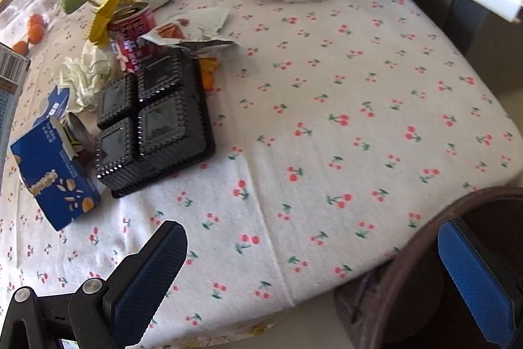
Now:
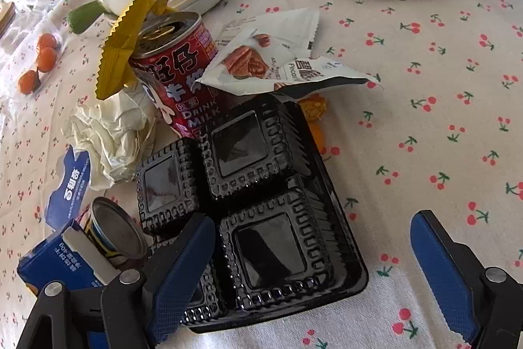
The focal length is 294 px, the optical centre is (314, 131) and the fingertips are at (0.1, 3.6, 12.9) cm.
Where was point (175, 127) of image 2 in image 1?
[127, 71]
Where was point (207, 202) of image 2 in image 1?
[135, 102]
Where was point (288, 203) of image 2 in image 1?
[174, 96]
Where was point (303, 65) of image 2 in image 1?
[206, 38]
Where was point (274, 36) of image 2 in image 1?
[193, 21]
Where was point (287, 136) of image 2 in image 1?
[183, 68]
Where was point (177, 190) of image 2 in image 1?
[121, 98]
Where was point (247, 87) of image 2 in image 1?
[168, 41]
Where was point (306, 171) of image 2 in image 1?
[193, 90]
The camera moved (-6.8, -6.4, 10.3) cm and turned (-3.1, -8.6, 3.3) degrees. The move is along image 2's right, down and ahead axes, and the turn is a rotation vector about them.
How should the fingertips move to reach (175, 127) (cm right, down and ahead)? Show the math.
Match in image 1: (127, 71)
Lens distortion: too large to triangulate
Depth ≈ 17.6 cm
Right of the camera ≈ -9.0 cm
Down from the camera ≈ -0.2 cm
Offset = (right, down, depth) - fingertips = (-9.0, -0.2, 17.6) - (0.1, 3.6, 12.9) = (-9.1, -3.8, 4.7) cm
Would closing now pinch that exact spot? no
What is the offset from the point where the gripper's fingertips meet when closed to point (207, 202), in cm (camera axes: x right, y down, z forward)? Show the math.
Match in image 1: (135, 102)
Lens distortion: too large to triangulate
Depth ≈ 13.5 cm
Right of the camera ≈ -5.3 cm
Down from the camera ≈ 3.5 cm
Offset = (right, down, depth) - fingertips = (-5.3, 3.5, 13.5) - (0.1, 3.6, 12.9) = (-5.4, -0.1, 0.6) cm
Would closing now pinch that exact spot? no
